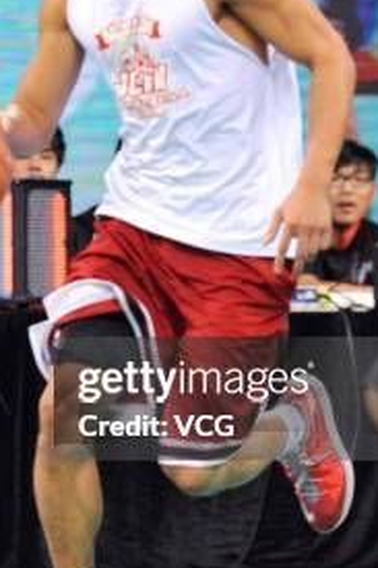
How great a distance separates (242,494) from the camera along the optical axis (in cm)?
1549

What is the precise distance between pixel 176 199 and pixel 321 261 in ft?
22.7

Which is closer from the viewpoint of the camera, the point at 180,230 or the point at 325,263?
the point at 180,230

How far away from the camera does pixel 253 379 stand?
33.0 feet

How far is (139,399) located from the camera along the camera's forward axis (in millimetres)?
12015

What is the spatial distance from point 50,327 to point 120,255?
0.26 metres

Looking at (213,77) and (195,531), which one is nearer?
(213,77)

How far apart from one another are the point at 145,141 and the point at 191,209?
204mm

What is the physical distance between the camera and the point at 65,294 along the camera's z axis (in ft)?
32.1

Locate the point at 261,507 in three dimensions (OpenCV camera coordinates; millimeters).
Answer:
(274, 845, 15538)

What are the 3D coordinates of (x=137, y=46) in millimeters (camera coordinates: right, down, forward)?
(-125, -576, 9920)

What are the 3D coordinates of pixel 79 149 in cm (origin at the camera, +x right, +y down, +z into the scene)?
(-48, -59, 1796)

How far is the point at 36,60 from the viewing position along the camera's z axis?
402 inches

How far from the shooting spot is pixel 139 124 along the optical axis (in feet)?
32.9

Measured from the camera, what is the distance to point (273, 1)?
9.82 meters

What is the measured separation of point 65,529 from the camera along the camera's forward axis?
9763mm

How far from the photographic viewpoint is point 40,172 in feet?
51.5

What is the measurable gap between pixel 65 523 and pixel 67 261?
5.33m

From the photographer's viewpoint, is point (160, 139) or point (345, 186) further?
point (345, 186)

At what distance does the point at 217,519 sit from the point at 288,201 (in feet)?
19.8

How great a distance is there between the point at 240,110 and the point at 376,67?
8782 millimetres
